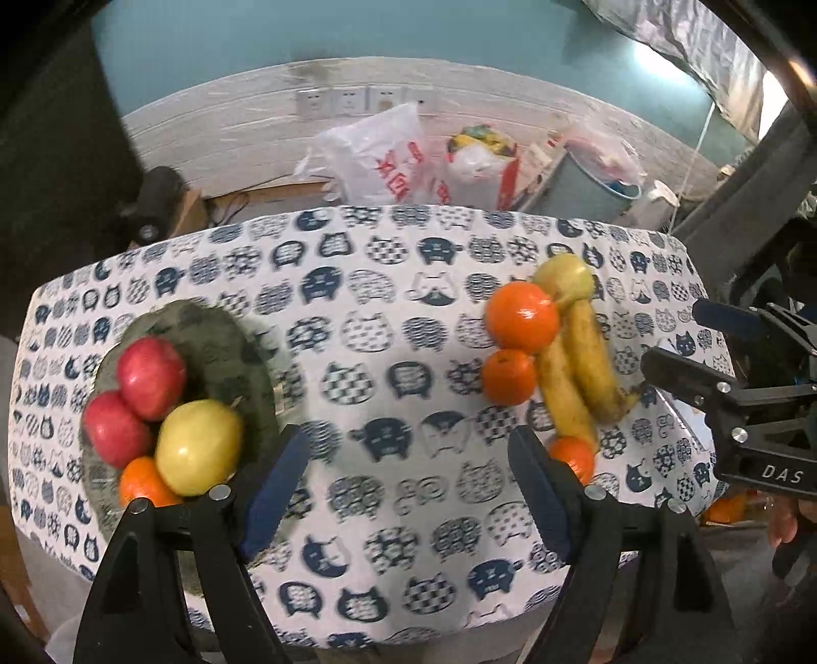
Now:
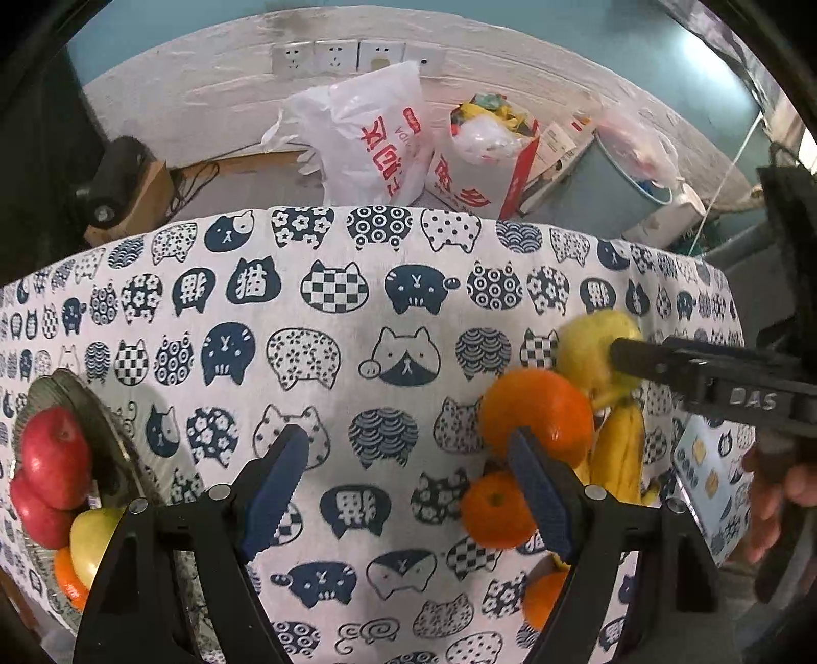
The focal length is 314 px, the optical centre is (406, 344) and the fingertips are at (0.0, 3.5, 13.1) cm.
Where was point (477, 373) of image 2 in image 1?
[480, 300]
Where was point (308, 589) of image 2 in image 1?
[376, 443]
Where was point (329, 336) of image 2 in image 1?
[386, 276]
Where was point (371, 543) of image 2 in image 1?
[421, 406]
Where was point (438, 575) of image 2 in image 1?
[472, 439]
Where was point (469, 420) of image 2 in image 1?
[478, 327]
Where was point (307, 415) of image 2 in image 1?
[376, 318]
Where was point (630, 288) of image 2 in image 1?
[585, 249]
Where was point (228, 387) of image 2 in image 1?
[324, 303]
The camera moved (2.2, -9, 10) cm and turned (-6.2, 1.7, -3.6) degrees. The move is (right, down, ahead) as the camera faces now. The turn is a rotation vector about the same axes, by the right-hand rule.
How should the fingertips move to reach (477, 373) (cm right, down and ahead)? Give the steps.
Match in image 1: (480, 300)
Lens distortion: small
With the camera's turn undone = (480, 300) rotated by (6.2, -1.7, 3.6) degrees = (475, 270)
Parallax in y = 270 - 373 = -103 px
Pixels from centre = 270 - 344 = -74 px
Depth = (focal length * move down - pixels from centre * move ahead) / parallax = (314 * (-9) - (-74) * 10) / (-103) = (-2826 - (-740)) / (-103) = -2086 / (-103) = 20.3 cm
Right of the camera = (x - centre x) * depth / focal length = (477 - 406) * 20.3 / 314 = 4.6 cm
Down from the camera = (y - centre y) * depth / focal length = (373 - 344) * 20.3 / 314 = 1.9 cm
Offset = (right, down, depth) - fingertips = (4.6, 1.9, 20.3) - (0.0, 3.5, 13.1) = (4.6, -1.6, 7.2) cm
If I closed now, would that point be between the fingertips? no
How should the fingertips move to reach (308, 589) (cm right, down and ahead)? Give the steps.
Match in image 1: (376, 443)
Lens distortion: too large to triangulate
Depth by eye ~ 13.1 cm
Right of the camera ~ -5.6 cm
Down from the camera ~ 13.8 cm
Offset = (right, down, depth) - fingertips = (-5.6, 13.8, 13.1) - (0.0, 3.5, 13.1) = (-5.6, 10.3, 0.0) cm
If I closed now, would that point be between the fingertips? no
